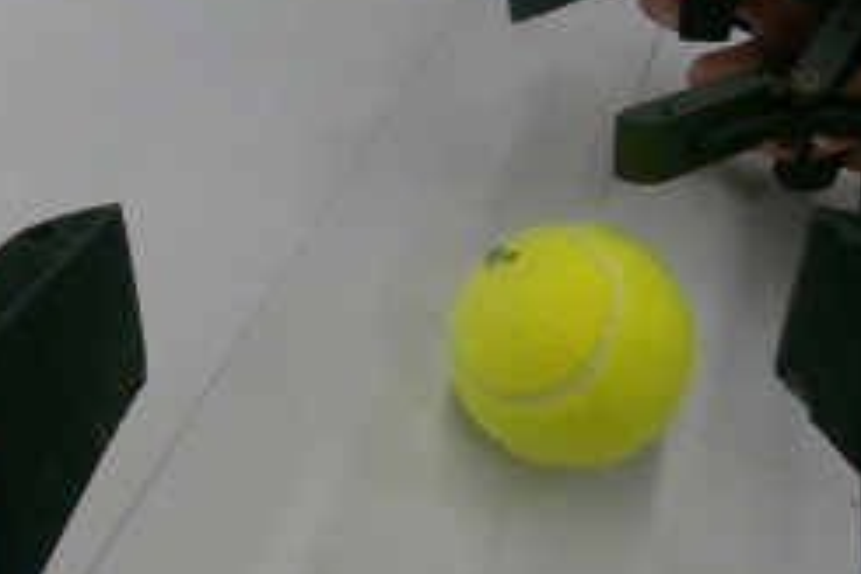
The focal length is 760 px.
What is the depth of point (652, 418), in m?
0.193
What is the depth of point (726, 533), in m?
0.228
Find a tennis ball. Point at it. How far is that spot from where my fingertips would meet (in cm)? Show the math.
Where the fingertips would meet: pixel (446, 278), depth: about 10.8 cm
Tennis ball: pixel (568, 320), depth: about 18.5 cm
Ahead = object depth - fingertip depth = 18.5 - 10.8 = 7.7 cm
Right of the fingertips: about 3.3 cm
Down from the fingertips: about 0.7 cm
Straight-line distance = sqrt(ahead^2 + right^2 + down^2) = sqrt(7.7^2 + 3.3^2 + 0.7^2) = 8.4 cm
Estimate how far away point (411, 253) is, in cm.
26.7
